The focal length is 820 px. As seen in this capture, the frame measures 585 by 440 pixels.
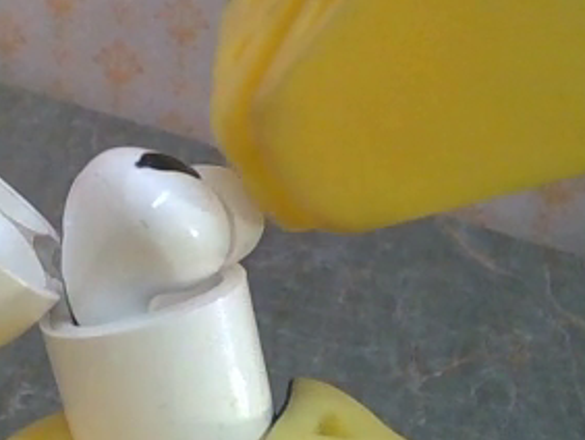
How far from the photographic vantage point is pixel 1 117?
747mm

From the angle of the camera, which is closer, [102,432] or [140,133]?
[102,432]

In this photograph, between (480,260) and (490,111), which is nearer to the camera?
(490,111)

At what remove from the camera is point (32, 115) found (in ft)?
2.494

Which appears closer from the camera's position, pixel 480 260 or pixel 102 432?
pixel 102 432

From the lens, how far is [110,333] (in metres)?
0.072

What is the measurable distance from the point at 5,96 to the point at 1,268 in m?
0.772

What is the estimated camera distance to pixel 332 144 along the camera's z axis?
2.94 inches

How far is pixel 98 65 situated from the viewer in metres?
0.819

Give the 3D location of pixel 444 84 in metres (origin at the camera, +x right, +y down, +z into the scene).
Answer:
(0.013, -0.012, 0.071)

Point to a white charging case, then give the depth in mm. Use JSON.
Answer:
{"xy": [158, 382], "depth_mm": 73}

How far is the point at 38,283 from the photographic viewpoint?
72 millimetres

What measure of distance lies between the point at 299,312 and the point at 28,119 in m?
0.350

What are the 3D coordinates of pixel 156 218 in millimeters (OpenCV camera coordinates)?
(-12, 0, 72)

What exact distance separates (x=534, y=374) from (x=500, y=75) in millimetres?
515

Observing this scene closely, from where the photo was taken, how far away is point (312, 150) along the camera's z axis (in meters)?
0.075

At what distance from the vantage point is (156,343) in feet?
0.237
